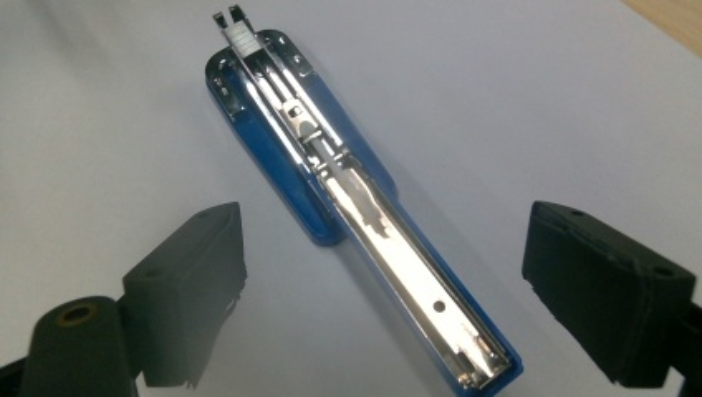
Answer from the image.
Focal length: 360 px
camera depth of point (389,35) - 22.3 cm
depth to point (393,253) - 13.7 cm
distance point (239,320) to point (389,35) - 18.4 cm
point (169,169) depth value - 19.7 cm
extra camera distance point (361,311) compared to point (567,310) - 8.0 cm
measured depth of point (239,320) - 16.4 cm
distance between point (169,169) and point (401,30) - 16.1 cm
distance from camera to point (401,30) - 22.4 cm
